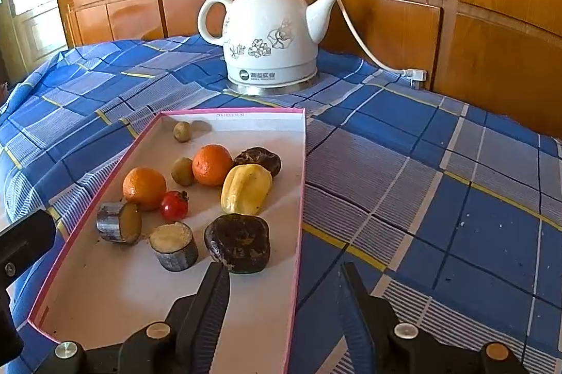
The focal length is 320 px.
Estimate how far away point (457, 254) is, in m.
0.239
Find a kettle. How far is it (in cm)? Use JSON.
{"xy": [270, 34], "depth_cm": 40.9}
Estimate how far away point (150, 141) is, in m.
0.359
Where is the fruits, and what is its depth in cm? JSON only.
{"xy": [211, 165], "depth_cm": 28.6}
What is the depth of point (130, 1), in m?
0.841
